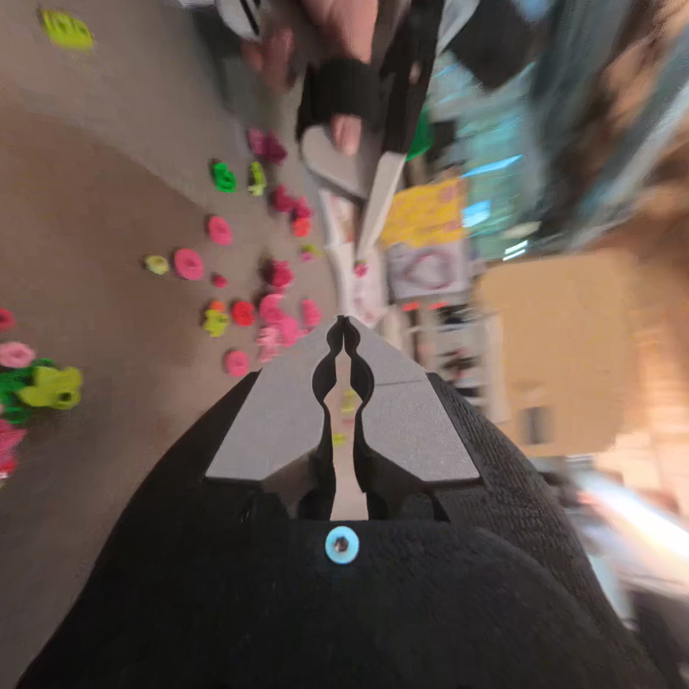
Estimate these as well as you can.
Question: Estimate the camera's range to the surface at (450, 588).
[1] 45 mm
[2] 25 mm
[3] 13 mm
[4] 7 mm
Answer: [1]

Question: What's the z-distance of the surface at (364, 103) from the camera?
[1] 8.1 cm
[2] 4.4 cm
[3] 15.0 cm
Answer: [3]

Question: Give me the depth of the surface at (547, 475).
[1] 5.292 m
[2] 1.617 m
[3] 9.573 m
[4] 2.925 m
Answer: [2]

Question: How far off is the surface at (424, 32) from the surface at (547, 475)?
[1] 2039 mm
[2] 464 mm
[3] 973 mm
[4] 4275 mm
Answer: [1]

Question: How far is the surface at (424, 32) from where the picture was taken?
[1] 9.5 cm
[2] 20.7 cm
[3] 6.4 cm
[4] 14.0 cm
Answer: [4]

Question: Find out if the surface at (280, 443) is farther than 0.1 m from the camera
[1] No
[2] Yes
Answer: [1]

